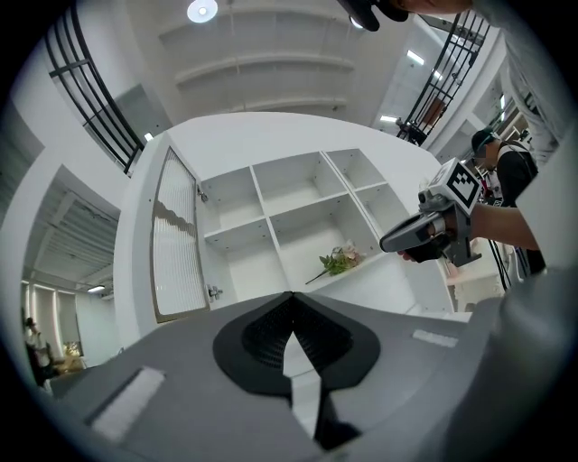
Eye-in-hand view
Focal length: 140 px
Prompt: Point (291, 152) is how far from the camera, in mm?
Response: 1014 millimetres

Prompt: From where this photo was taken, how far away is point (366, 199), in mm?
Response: 743 millimetres

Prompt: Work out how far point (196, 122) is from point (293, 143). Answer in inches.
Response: 56.1 inches

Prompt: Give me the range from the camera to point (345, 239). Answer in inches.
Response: 29.2 inches

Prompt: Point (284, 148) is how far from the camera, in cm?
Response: 103.5 centimetres

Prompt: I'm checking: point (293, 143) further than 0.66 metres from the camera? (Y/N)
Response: Y

